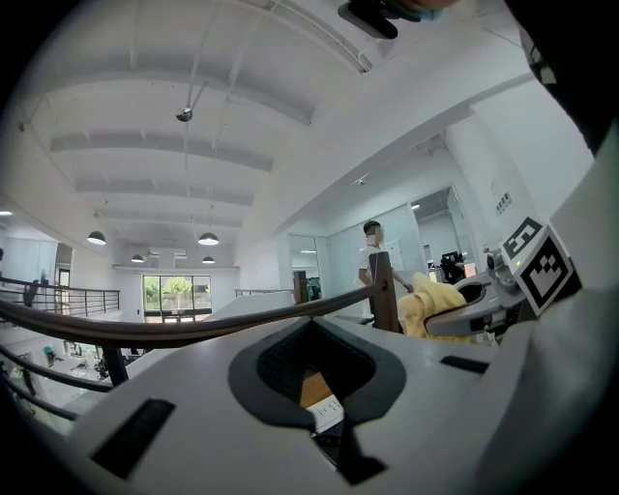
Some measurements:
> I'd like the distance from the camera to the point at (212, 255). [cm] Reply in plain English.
The estimated depth of the point at (212, 255) from the camera is 536.6 centimeters.
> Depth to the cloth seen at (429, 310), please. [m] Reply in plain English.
The camera sees the cloth seen at (429, 310) at a depth of 0.157 meters.
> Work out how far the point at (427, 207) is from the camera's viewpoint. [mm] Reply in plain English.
In camera coordinates, the point at (427, 207) has a depth of 3952 millimeters.
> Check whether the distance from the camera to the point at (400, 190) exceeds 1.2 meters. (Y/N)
Y
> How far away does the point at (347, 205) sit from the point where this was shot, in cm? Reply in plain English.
The estimated depth of the point at (347, 205) from the camera is 372.8 centimeters.
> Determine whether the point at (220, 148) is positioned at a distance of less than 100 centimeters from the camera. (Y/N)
N
